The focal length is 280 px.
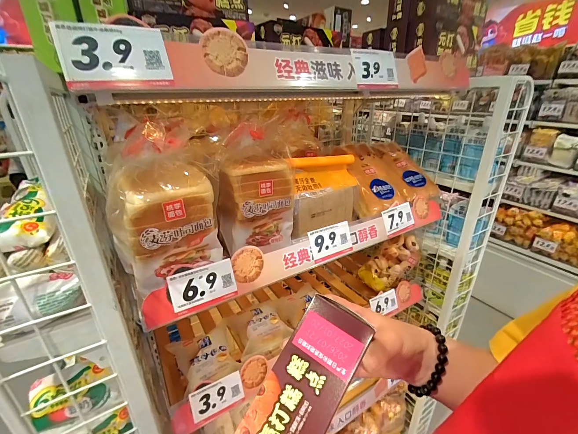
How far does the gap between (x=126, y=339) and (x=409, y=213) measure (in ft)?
1.873

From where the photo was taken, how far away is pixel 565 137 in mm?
1452

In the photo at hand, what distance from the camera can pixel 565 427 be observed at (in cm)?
14.5

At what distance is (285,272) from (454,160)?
0.549m

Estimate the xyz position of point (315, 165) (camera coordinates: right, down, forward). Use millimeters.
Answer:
(53, -103, 562)

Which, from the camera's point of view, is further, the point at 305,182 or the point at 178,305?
the point at 305,182

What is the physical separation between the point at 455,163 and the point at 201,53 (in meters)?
0.665

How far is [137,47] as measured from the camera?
0.931 ft

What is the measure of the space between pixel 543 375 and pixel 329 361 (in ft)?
0.449

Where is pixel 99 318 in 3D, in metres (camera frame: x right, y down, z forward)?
(-0.190, 0.102, 0.280)

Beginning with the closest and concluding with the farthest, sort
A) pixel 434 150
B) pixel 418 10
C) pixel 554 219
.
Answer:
pixel 418 10
pixel 434 150
pixel 554 219

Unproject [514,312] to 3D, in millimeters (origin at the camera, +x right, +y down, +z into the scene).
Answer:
(1351, 572, 1666)

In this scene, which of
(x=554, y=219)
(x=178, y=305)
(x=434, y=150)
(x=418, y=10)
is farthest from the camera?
(x=554, y=219)

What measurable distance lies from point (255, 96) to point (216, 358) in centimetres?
47.1

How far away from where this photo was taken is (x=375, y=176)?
0.649 meters

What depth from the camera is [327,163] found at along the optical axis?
572 mm

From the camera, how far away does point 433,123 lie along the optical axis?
0.700m

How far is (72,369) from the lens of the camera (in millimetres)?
340

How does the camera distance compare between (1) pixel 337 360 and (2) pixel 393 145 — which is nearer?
(1) pixel 337 360

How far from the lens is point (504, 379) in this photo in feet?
0.647

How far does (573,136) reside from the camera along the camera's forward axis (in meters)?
1.450

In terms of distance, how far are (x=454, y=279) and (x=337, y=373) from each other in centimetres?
72.7

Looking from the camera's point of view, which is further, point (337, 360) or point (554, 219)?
point (554, 219)
